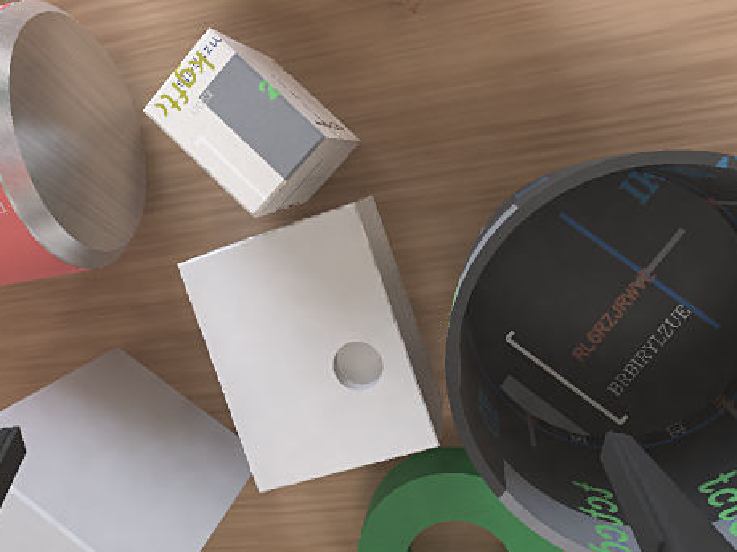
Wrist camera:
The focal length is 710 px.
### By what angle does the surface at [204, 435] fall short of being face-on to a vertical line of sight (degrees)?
90 deg.

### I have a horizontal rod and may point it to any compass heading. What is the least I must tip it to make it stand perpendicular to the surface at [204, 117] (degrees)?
90 deg.

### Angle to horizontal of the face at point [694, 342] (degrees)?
0 deg.

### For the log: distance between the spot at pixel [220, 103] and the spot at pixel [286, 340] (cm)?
7cm.

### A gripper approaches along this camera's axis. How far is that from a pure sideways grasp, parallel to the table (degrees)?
78 deg.

